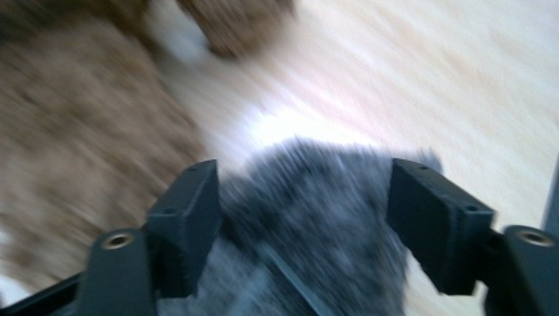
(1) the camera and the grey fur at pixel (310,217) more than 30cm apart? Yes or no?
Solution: No.
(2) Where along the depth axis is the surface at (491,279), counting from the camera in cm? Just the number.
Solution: 6.4
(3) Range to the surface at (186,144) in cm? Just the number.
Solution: 15.6
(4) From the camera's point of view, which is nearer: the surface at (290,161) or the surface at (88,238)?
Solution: surface at (88,238)
